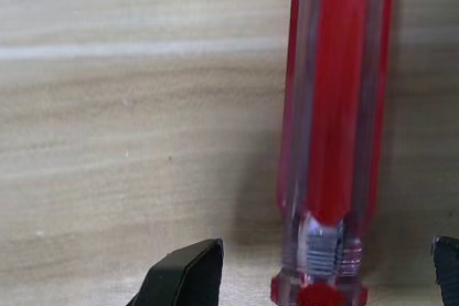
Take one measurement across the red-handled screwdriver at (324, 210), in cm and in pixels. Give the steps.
Real span ≈ 2.2 cm
Opposite edges: (281, 208), (372, 214)
Apparent span = sqrt((372 - 281)^2 + (214 - 208)^2) = 91 px
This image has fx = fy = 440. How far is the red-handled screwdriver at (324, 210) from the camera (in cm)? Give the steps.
Depth = focal length * real span / apparent span = 440 * 2.2 / 91 = 10.6 cm
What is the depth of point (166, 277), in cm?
7.8
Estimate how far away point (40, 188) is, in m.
0.120
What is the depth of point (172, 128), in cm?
11.7
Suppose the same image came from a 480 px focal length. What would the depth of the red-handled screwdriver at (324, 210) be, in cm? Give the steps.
Depth = focal length * real span / apparent span = 480 * 2.2 / 91 = 11.6 cm
